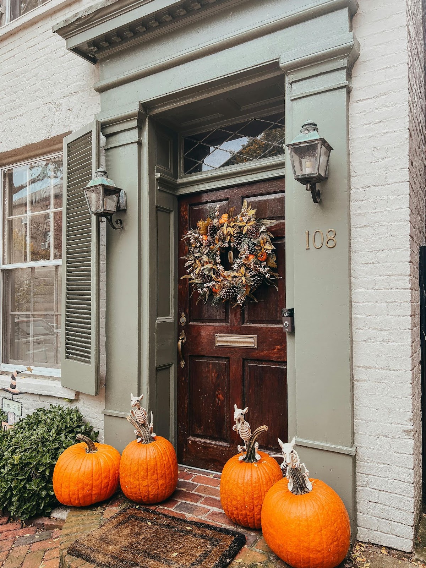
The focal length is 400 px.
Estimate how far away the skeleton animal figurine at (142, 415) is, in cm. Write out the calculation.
Endpoints: (139, 396), (147, 443)
Physical size ≈ 34.1 cm
Size in the image = √((147 − 139)² + (443 − 396)²) = 48 px
Distance from the camera = focal length × physical size / size in the image = 400 × 34.1 / 48 = 284.2 cm
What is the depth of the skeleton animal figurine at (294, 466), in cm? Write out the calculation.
Endpoints: (278, 438), (301, 494)
Physical size ≈ 31.9 cm
Size in the image = √((301 − 278)² + (494 − 438)²) = 61 px
Distance from the camera = focal length × physical size / size in the image = 400 × 31.9 / 61 = 209.2 cm
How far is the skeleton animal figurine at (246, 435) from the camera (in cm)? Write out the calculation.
Endpoints: (245, 408), (258, 460)
Physical size ≈ 34.6 cm
Size in the image = √((258 − 245)² + (460 − 408)²) = 54 px
Distance from the camera = focal length × physical size / size in the image = 400 × 34.6 / 54 = 256.3 cm
